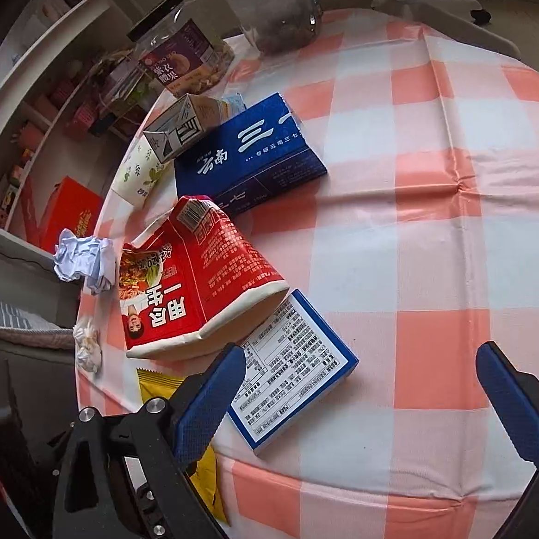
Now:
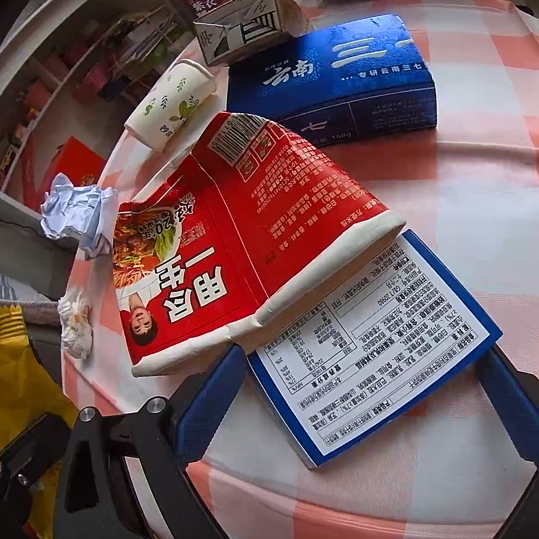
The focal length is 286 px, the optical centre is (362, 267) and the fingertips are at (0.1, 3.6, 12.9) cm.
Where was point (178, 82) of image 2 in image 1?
[146, 153]
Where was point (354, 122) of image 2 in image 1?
[264, 187]
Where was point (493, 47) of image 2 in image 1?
[390, 84]
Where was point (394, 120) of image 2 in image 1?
[292, 177]
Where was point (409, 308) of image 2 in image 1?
[296, 344]
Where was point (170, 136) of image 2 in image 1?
[146, 196]
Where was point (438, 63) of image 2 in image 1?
[337, 113]
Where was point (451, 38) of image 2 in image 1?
[355, 83]
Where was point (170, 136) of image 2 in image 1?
[146, 195]
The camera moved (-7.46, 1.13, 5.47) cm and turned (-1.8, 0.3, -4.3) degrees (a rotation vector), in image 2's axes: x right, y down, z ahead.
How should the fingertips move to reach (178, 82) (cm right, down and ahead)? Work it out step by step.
Same point in image 1: (146, 153)
Lens distortion: too large to triangulate
Depth ≈ 16.9 cm
Right of the camera ≈ -15.9 cm
Down from the camera ≈ -16.0 cm
Offset = (right, down, depth) − fingertips = (-15.9, -16.0, 16.9) − (0.1, 3.6, 12.9) = (-16.0, -19.6, 4.0) cm
If I closed now, would that point be between the fingertips? no
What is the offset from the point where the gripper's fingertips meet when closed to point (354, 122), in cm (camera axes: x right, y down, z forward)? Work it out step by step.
Same point in image 1: (264, 187)
Lens distortion: too large to triangulate
Depth ≈ 13.6 cm
Right of the camera ≈ -0.4 cm
Down from the camera ≈ -7.6 cm
Offset = (right, down, depth) − fingertips = (-0.4, -7.6, 13.6) − (0.1, 3.6, 12.9) = (-0.5, -11.2, 0.7) cm
If I closed now, would that point be between the fingertips? no
